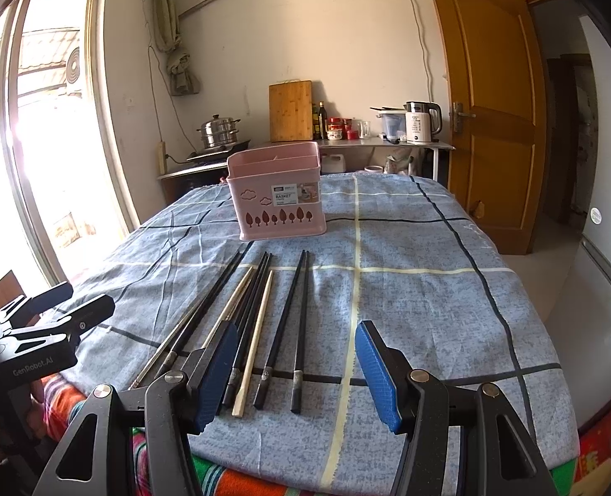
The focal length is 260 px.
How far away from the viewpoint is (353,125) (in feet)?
5.274

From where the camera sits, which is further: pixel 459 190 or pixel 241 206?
pixel 459 190

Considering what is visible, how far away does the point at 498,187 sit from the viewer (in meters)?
1.266

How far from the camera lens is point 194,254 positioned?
1.325 feet

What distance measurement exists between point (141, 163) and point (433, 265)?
1723 millimetres

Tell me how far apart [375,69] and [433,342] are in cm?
179.9

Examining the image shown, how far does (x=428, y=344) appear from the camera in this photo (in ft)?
0.658

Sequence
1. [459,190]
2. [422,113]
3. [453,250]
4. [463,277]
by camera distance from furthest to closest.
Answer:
1. [459,190]
2. [422,113]
3. [453,250]
4. [463,277]

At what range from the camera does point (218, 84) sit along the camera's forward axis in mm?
1602

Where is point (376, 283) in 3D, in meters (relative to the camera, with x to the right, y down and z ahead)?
(0.083, 0.041, 0.290)

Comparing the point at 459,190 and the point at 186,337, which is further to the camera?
the point at 459,190

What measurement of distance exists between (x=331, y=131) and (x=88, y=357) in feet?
5.513

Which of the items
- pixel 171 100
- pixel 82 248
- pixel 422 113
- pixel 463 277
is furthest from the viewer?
pixel 82 248

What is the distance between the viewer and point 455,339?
198 millimetres

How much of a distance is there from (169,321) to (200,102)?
2007mm

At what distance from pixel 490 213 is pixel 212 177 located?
1.886 m

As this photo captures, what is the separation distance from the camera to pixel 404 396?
66 mm

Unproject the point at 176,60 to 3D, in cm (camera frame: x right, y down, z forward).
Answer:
(-94.1, -144.6, 136.2)

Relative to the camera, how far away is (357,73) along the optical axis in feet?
4.683

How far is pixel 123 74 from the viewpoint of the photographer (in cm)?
102.6

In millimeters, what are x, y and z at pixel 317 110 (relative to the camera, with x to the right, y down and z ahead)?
(94, -947, 1582)

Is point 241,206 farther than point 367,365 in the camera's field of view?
Yes

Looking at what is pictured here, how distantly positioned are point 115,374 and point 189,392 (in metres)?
0.226
